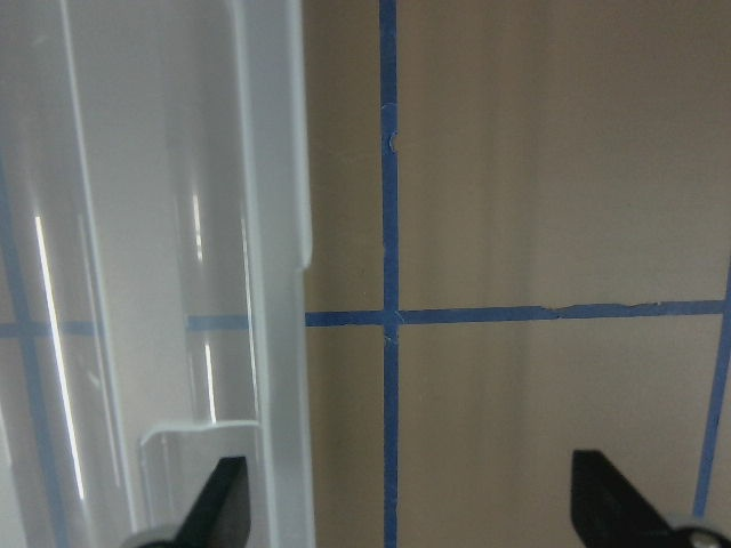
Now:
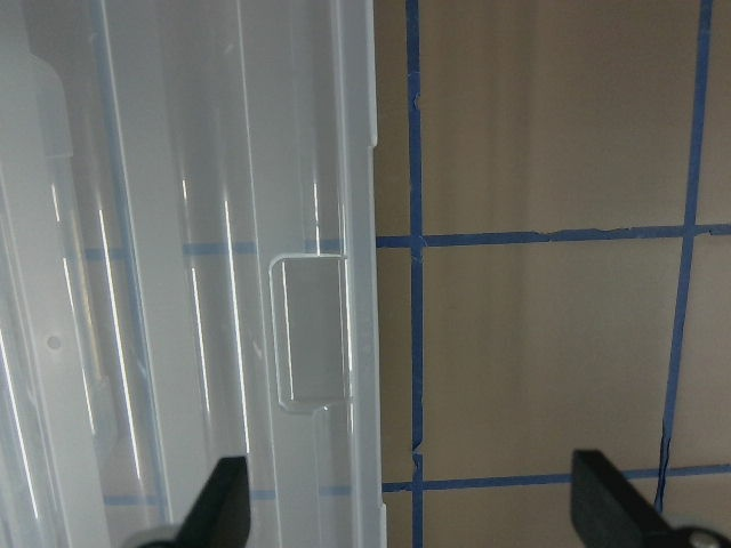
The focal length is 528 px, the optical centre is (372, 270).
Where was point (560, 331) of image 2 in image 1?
[569, 427]
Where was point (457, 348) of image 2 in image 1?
[441, 448]
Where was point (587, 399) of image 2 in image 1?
hidden
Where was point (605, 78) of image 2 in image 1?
[636, 116]
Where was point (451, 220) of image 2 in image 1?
[436, 292]
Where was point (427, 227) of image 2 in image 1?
[405, 301]
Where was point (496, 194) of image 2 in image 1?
[493, 260]
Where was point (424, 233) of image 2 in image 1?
[400, 308]
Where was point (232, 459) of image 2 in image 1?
on the gripper
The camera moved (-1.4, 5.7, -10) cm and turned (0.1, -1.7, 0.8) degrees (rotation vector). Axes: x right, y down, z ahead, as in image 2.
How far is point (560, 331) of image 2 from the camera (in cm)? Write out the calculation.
Same point in image 1: (569, 427)
Lens distortion: small
With the camera's turn undone = (569, 427) rotated by (-0.1, 1.7, -0.8) degrees = (589, 427)
Shift in y = 427 − 331 = 96 px
Pixels from centre = 427 − 270 = 157 px
Depth = (focal length × move down − pixels from centre × move ahead) / shift = (528 × 5.7 − 157 × (-10)) / 96 = (3009.6 − (-1570)) / 96 = 4579.6 / 96 = 47.7 cm
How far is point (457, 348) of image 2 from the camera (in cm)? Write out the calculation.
Same point in image 1: (441, 448)
Lens distortion: small
With the camera's turn undone = (441, 448) rotated by (-0.1, 1.7, -0.8) degrees = (460, 449)
Shift in y = 449 − 348 = 101 px
Pixels from centre = 449 − 270 = 179 px
Depth = (focal length × move down − pixels from centre × move ahead) / shift = (528 × 5.7 − 179 × (-10)) / 101 = (3009.6 − (-1790)) / 101 = 4799.6 / 101 = 47.5 cm
